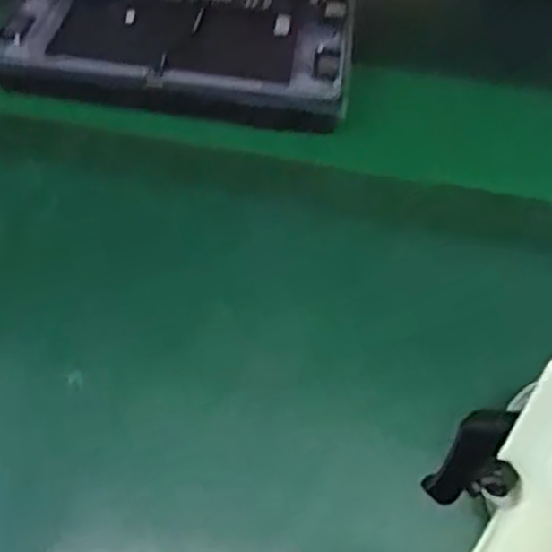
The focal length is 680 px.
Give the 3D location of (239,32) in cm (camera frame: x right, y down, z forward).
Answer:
(-2.7, -18.3, 50.5)

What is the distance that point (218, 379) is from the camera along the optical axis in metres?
0.60

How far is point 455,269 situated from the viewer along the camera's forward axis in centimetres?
50.2

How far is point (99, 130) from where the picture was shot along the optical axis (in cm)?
45.6

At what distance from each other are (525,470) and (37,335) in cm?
47.5

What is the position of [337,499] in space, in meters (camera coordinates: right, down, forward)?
(0.051, 0.191, 0.605)

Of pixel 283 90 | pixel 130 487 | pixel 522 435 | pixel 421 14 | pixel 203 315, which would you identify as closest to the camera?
pixel 522 435

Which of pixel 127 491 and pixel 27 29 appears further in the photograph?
pixel 127 491

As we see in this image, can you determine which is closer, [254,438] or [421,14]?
[254,438]

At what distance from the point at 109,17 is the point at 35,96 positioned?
9.4 centimetres

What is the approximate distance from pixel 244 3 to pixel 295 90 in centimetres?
12.5

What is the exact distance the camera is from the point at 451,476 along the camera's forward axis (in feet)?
0.69

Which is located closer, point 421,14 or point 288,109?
point 288,109

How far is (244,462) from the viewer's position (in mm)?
629

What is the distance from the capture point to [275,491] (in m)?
0.63

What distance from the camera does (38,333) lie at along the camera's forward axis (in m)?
0.58

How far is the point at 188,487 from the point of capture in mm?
631

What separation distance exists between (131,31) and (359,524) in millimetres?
446

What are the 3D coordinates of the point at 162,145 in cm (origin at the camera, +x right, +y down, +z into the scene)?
(-7.8, -8.9, 46.0)

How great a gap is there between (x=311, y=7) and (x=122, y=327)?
0.990 ft

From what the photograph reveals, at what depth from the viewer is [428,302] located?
51.8 centimetres

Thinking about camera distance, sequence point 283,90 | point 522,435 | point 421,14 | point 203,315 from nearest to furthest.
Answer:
point 522,435 < point 283,90 < point 203,315 < point 421,14

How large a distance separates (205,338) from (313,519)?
0.19m
